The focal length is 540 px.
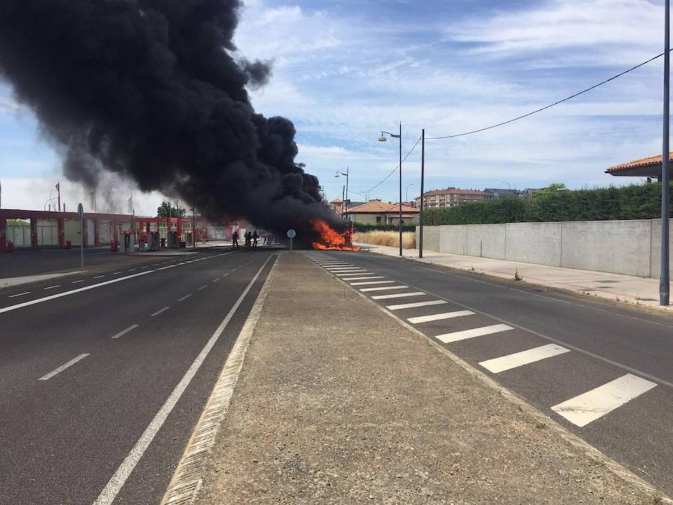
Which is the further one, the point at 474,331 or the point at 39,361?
the point at 474,331

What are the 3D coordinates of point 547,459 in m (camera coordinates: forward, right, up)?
(3.44, 1.34, -1.32)

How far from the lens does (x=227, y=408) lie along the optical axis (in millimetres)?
4348

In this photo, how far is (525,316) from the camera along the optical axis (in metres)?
10.7

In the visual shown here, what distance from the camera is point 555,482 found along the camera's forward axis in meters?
3.15

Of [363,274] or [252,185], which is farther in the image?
[252,185]

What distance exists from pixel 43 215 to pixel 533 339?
51802 millimetres

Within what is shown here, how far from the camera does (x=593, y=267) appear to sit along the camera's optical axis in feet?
72.0

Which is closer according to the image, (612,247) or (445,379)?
(445,379)

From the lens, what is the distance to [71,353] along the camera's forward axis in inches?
281

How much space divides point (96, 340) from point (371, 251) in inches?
1469

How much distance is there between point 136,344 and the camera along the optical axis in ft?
25.2

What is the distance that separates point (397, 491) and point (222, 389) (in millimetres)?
2420

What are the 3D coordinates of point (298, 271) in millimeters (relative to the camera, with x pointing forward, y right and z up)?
(20453, -1457, -712)

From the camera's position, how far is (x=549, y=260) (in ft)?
83.0

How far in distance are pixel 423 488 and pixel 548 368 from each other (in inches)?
157

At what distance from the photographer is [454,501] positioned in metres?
2.90

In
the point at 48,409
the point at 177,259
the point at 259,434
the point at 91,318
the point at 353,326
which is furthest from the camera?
the point at 177,259

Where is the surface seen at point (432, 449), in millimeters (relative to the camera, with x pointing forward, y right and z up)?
(3564, 632, -1299)

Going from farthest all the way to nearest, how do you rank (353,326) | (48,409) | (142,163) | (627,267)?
(142,163) > (627,267) > (353,326) > (48,409)

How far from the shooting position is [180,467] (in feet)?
11.0

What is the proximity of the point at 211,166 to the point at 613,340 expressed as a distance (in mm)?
40907

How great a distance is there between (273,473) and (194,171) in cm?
4499
